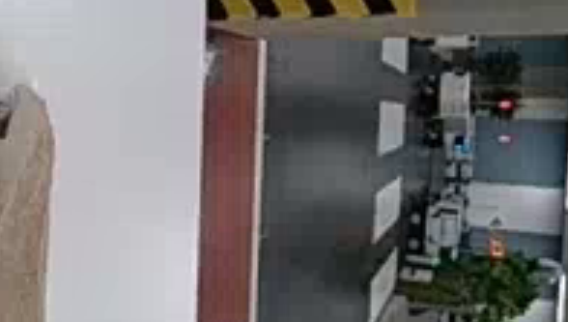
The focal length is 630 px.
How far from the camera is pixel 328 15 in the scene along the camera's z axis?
2139mm

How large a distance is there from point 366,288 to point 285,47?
12.257 feet

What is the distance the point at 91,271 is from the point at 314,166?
13.398 ft

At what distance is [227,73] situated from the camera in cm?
284.6

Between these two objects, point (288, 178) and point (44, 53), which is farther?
point (288, 178)

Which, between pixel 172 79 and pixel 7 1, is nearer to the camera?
pixel 7 1

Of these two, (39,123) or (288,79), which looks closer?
(39,123)

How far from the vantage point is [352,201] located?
228.12 inches

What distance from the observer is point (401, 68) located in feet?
26.882

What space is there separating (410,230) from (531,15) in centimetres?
801.7

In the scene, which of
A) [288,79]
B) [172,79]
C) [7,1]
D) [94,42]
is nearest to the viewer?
[7,1]

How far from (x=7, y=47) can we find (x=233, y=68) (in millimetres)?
2640

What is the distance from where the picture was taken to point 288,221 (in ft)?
12.968

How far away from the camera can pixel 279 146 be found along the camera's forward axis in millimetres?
3672

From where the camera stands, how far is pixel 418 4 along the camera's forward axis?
2.059 metres

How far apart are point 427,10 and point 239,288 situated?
1.724 m

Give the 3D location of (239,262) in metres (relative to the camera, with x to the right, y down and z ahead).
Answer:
(-0.233, 0.508, 3.161)

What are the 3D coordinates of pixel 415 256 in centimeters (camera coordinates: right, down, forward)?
(192.4, 143.5, 990.9)

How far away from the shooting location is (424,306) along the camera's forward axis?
9.166 m

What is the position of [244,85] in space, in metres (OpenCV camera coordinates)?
(-0.199, -0.368, 3.072)

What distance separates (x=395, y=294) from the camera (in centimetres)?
887.9

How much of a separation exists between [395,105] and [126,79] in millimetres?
7616

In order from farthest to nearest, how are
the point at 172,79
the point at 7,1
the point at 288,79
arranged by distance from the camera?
the point at 288,79 > the point at 172,79 > the point at 7,1
